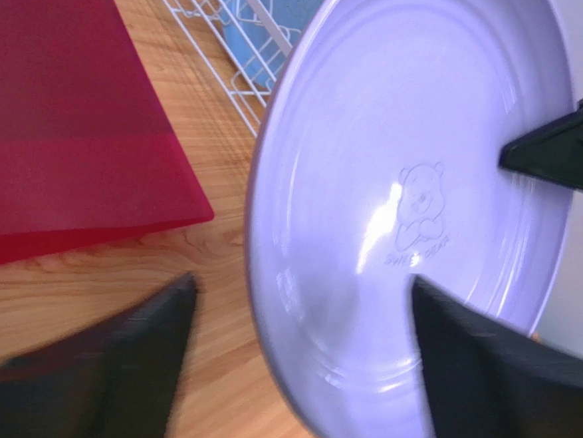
Input: Camera distance of pixel (553, 305)?
A. 346 cm
B. 76 cm
C. 162 cm
Output: B
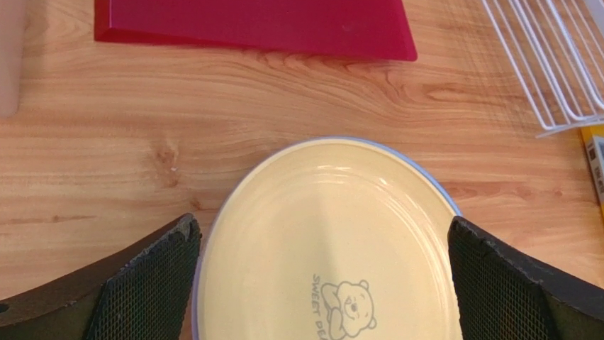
Input: Camera distance of pixel (325, 326)?
A. 18 cm
B. 27 cm
C. 41 cm
Output: B
